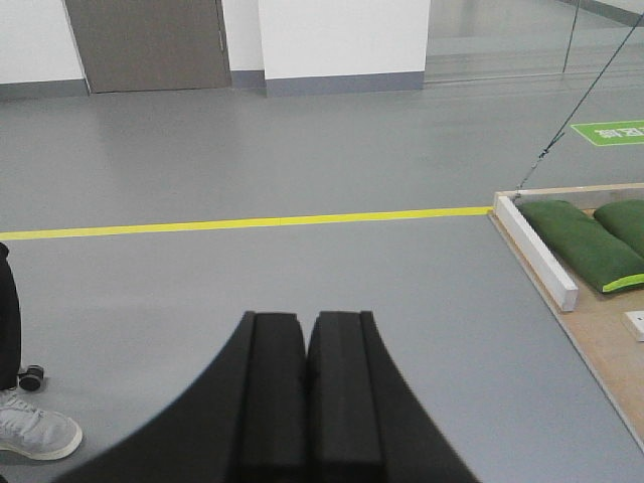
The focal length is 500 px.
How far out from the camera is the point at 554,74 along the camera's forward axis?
10.179 feet

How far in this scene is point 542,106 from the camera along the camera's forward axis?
266.8cm

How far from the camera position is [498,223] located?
1.735 m

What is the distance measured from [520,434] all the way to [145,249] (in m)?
1.272

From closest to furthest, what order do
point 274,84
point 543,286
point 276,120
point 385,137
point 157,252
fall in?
point 543,286
point 157,252
point 385,137
point 276,120
point 274,84

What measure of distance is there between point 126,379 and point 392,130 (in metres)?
1.758

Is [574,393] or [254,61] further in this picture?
[254,61]

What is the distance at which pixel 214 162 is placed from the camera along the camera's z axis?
2305 mm

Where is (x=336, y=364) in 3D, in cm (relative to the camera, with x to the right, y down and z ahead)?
(0.6, 3.0, 10.1)

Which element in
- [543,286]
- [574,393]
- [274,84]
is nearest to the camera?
[574,393]

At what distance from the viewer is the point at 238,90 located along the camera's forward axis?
3.209 metres

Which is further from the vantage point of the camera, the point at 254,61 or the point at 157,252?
the point at 254,61

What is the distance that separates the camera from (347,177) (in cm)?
210.3

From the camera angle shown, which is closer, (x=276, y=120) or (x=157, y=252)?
(x=157, y=252)

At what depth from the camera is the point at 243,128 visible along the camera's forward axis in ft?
8.672

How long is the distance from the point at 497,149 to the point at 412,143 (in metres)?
0.383

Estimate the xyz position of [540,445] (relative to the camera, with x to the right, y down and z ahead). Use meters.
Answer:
(0.481, 0.473, 1.032)

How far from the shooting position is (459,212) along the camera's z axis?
1811 mm

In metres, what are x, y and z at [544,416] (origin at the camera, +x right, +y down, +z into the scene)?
(0.516, 0.434, 1.089)

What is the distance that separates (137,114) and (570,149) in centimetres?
231.1

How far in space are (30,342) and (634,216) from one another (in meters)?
1.828

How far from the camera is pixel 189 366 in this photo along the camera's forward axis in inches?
49.78

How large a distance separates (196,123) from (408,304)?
178.3 cm
